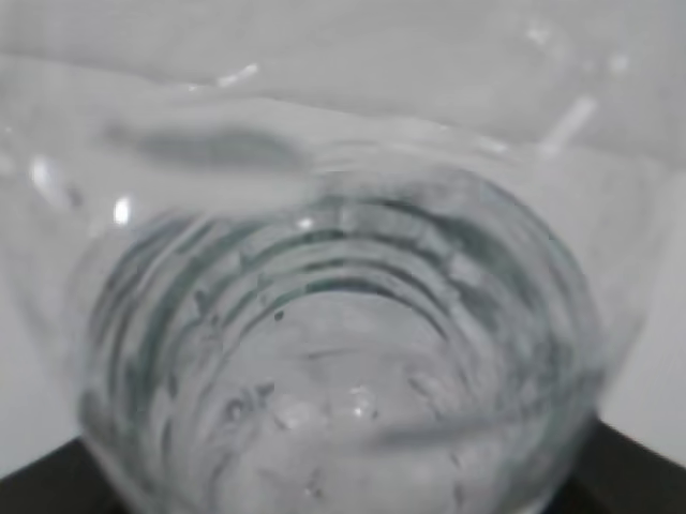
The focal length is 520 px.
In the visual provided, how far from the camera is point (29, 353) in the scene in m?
0.261

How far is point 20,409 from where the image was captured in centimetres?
23.6

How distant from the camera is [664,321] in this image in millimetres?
279

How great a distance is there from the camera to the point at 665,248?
1.074 feet

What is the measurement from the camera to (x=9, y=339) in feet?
0.880

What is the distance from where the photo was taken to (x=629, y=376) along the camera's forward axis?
0.823 ft

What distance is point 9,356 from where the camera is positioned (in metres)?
0.260

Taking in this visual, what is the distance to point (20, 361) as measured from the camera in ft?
0.845

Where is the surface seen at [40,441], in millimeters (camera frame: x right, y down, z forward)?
(-129, 86, 224)

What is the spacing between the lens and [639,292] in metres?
0.297
